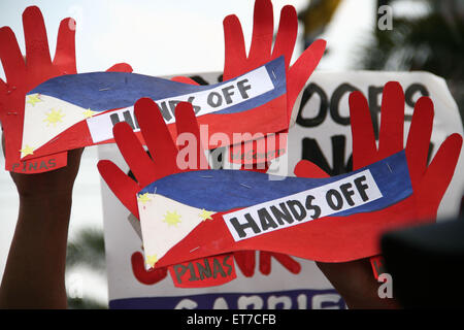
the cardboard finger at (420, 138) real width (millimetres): 29
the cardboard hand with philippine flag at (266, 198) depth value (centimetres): 85.1
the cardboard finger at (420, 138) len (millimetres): 117
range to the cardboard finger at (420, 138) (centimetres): 88.0
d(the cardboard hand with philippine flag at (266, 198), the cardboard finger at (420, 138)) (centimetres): 21.8
